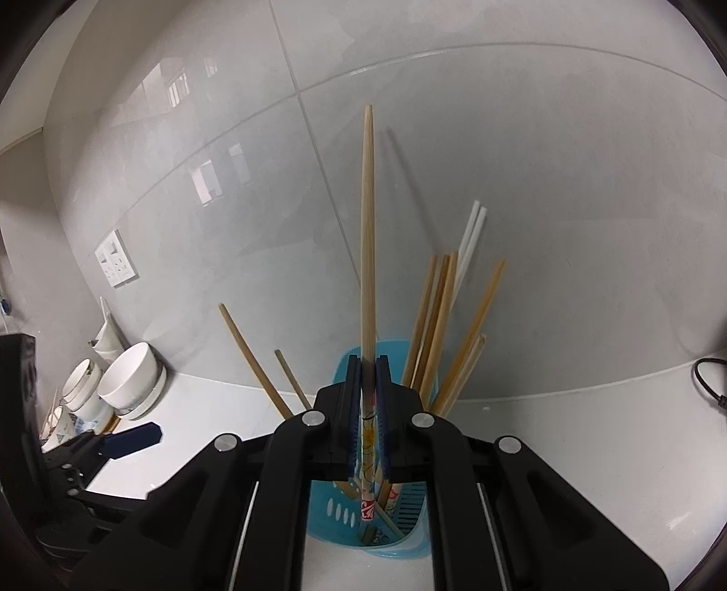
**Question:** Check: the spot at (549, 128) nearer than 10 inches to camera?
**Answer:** Yep

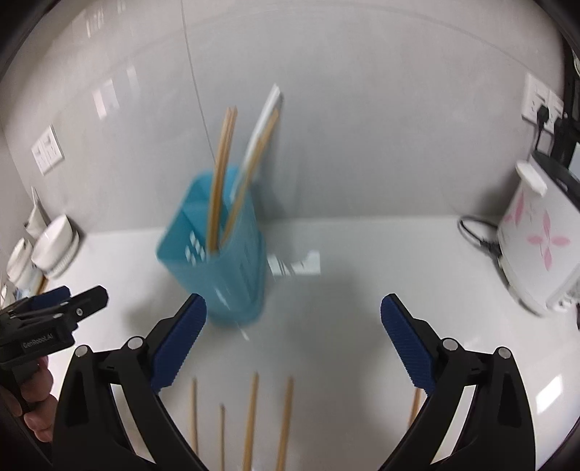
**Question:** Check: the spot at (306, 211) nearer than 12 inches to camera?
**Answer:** Nope

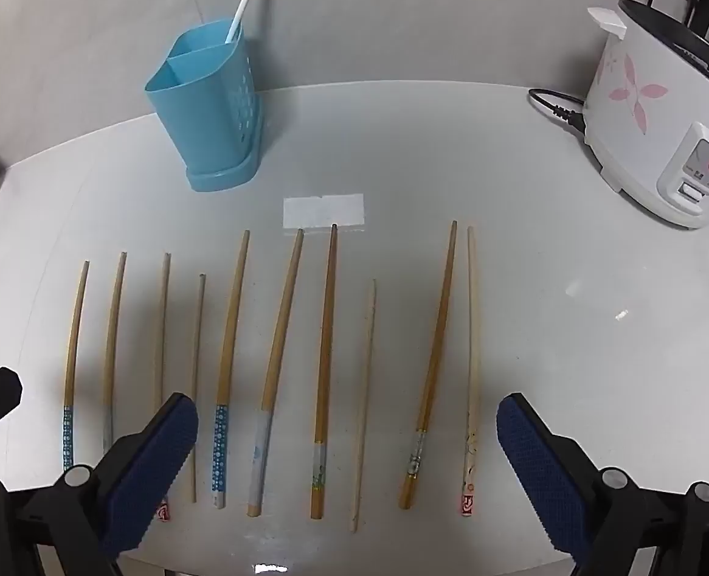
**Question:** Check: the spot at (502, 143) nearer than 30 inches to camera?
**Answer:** Yep

